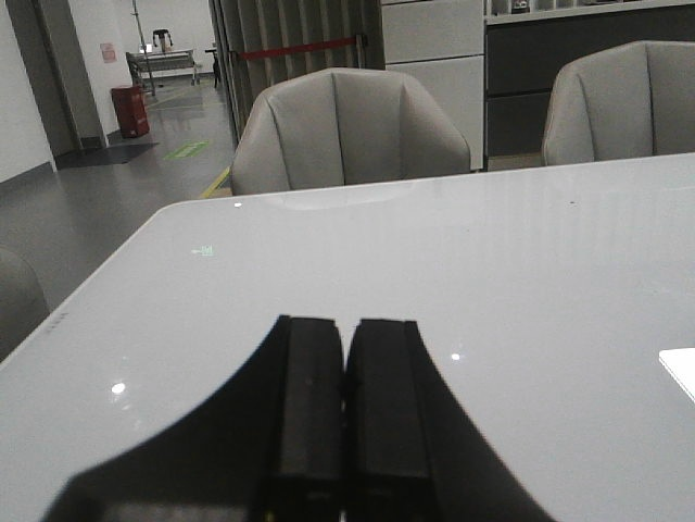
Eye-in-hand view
Which is closest to the camera between the spot at (469, 325) and the spot at (177, 253)? Return JSON. -> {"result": "spot at (469, 325)"}
What's the depth of the spot at (654, 49) in this frame in centimeters? Return JSON. -> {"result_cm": 104.5}
Looking at this photo, what's the depth of the spot at (456, 208) in centimeters? Return JSON. -> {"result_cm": 75.6}
need distance the spot at (377, 443) to the spot at (456, 208)
Give it in centimeters. Return JSON. -> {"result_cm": 69.9}
Which one's nearer, the spot at (377, 443) or the spot at (464, 389)? Return JSON. -> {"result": "spot at (377, 443)"}
